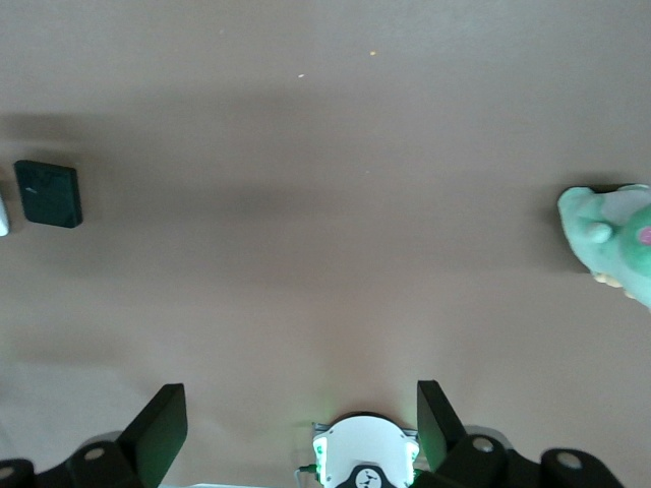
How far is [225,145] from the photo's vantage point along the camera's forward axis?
19.25 inches

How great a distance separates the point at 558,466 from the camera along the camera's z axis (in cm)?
9.3

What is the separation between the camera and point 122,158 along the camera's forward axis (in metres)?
0.505

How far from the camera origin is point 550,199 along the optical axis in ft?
1.611

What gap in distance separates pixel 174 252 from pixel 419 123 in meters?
0.375

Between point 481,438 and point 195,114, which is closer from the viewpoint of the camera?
point 481,438

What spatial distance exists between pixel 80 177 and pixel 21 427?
1.895 ft

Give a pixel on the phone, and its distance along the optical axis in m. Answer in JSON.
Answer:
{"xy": [50, 192], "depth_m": 0.513}

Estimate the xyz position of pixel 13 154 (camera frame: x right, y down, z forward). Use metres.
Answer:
(-0.412, -0.120, 0.512)

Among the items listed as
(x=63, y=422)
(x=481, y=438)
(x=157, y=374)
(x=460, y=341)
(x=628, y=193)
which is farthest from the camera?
(x=63, y=422)

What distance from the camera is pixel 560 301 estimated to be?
0.556 m

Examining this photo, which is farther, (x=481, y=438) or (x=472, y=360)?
(x=472, y=360)

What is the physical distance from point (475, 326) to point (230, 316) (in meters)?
0.371

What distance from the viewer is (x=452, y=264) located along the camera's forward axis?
54.2cm

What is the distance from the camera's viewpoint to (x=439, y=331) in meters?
0.593

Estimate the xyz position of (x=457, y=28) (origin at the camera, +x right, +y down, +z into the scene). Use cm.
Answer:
(13.8, -23.1, 41.6)

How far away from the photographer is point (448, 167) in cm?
48.3

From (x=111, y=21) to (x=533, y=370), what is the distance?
0.743 m
